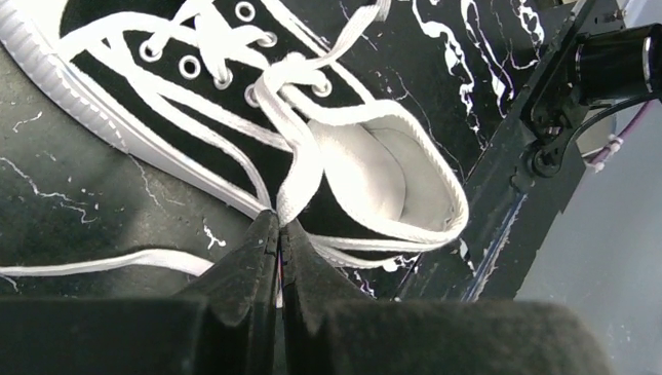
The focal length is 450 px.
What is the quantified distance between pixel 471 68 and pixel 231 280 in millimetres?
315

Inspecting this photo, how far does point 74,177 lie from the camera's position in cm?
18.6

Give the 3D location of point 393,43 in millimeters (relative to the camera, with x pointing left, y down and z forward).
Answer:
(-42, -97, 301)

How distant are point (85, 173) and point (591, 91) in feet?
1.408

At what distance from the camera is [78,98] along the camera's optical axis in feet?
0.531

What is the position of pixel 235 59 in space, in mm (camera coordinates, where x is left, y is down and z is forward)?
(37, -50, 168)

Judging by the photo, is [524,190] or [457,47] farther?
[524,190]

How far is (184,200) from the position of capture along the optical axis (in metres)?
0.219

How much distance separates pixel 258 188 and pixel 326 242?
4.3 centimetres

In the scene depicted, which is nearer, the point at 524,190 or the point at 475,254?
the point at 475,254

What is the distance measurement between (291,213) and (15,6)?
0.121 m

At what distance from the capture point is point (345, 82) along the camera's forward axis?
0.184 meters

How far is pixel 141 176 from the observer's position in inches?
8.05

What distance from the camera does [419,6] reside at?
1.031 ft

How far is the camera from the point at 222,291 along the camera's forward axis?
8.2 centimetres

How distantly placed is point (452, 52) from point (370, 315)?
336mm

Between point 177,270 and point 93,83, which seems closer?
point 93,83

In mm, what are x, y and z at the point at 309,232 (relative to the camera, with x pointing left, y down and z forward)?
(11, 21, 210)

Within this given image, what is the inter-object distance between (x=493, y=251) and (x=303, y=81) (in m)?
0.271

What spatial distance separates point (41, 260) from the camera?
18.1 centimetres

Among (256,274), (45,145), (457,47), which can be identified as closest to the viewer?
(256,274)

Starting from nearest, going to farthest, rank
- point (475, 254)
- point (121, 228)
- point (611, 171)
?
point (121, 228), point (475, 254), point (611, 171)

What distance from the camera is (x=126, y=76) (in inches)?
6.25
